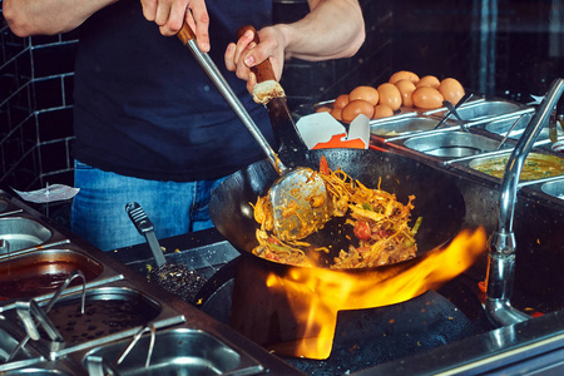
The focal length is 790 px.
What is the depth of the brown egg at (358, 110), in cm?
309.8
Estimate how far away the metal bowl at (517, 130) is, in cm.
289.8
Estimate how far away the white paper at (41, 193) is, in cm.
174.6
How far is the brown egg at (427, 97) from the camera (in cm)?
320.7
